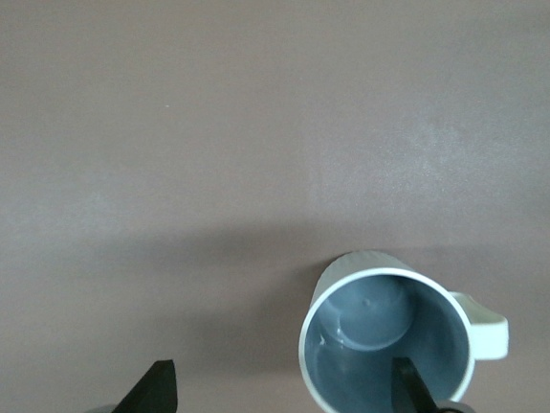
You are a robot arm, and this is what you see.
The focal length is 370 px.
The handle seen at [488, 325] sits 17.7 centimetres from the camera.
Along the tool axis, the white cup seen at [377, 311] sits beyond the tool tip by 9.6 centimetres.
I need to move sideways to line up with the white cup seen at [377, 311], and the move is 6.0 centimetres right.
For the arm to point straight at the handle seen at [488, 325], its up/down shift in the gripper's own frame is 1.3 centimetres up.
